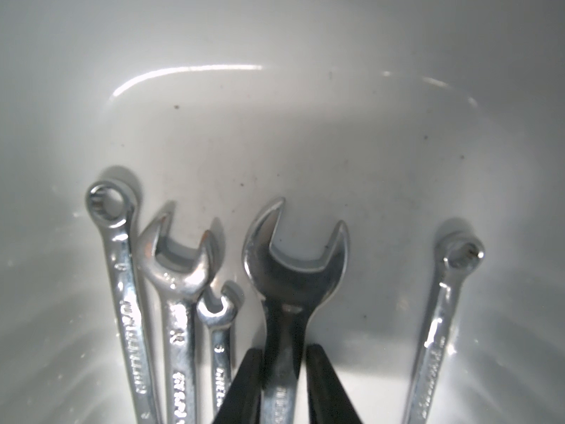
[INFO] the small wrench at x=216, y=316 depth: 9 cm
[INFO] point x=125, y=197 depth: 8 cm
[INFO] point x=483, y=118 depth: 7 cm
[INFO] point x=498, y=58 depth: 7 cm
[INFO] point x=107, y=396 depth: 10 cm
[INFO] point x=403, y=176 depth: 8 cm
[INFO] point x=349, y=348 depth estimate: 9 cm
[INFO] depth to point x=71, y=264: 9 cm
